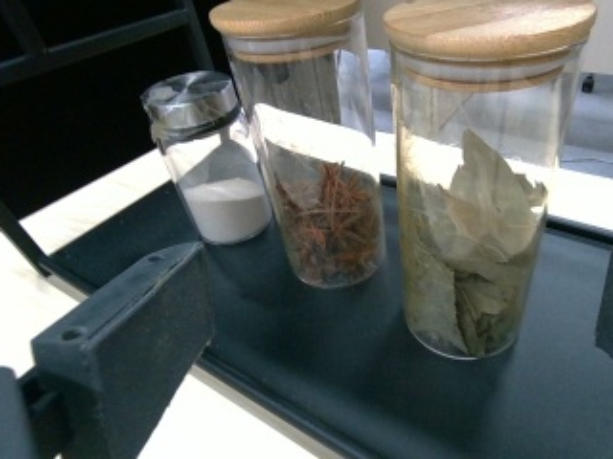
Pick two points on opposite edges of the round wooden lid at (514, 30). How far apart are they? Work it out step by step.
Actual size ≈ 5.9 cm
Edges: (387, 30), (589, 30)
Size in pixels = 589 − 387 = 202 px
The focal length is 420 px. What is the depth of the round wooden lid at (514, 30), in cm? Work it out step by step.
Distance = focal length × actual size / size in pixels = 420 × 5.9 / 202 = 12.3 cm
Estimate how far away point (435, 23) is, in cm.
12.8
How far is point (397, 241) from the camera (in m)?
0.290
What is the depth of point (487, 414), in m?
0.192
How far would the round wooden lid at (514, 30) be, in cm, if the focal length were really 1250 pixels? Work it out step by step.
Distance = focal length × actual size / size in pixels = 1250 × 5.9 / 202 = 36.5 cm
